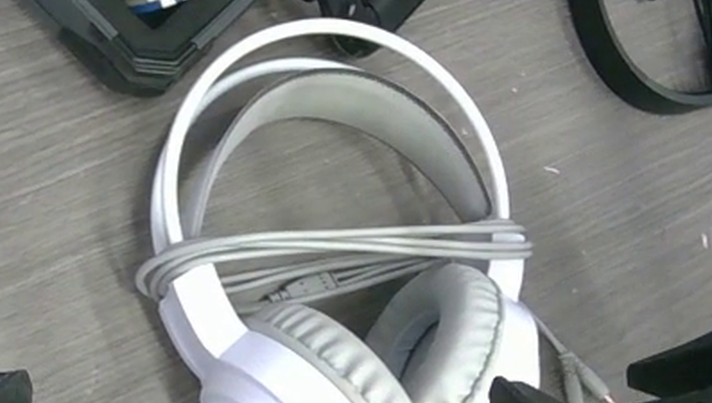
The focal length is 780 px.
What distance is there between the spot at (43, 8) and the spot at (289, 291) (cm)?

roughly 16.1 cm

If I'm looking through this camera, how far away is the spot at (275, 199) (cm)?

roughly 38.2 cm

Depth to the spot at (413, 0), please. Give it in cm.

roughly 41.8 cm

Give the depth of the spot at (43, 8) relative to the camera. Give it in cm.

roughly 32.5 cm

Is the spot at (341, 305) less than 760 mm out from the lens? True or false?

true

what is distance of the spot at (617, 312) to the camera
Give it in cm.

roughly 47.1 cm

